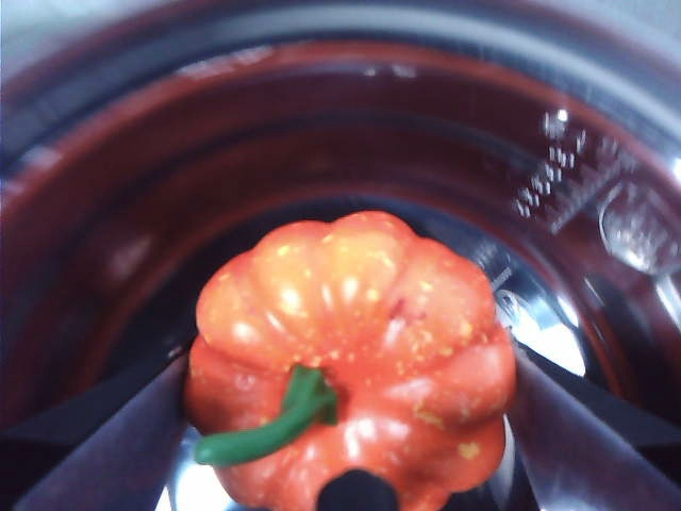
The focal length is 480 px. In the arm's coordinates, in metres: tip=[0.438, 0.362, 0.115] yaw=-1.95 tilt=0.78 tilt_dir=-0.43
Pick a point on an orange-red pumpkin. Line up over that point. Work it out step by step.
Orange-red pumpkin: pixel (351, 352)
Spot straight below the gripper: (348, 346)
Error right in the picture ≈ 0.000 m
Error up in the picture ≈ -0.008 m
Picture right, in the arm's axes = (cos(yaw), sin(yaw)) = (cos(-1.95), sin(-1.95)) = (-0.370, -0.929)
Picture up, in the arm's axes = (-sin(yaw), cos(yaw)) = (0.929, -0.370)
Move = error right × picture right + error up × picture up = 0.000 × (-0.370, -0.929) + (-0.008) × (0.929, -0.370) = (-0.007, 0.003) m
Target = tip + move = (0.438, 0.362) + (-0.007, 0.003) = (0.431, 0.365) m
Length of the move = √((-0.007)² + 0.003²) = 0.008 m
Lined up before the move (within 0.02 m)? 0.008 < 0.02, so yes
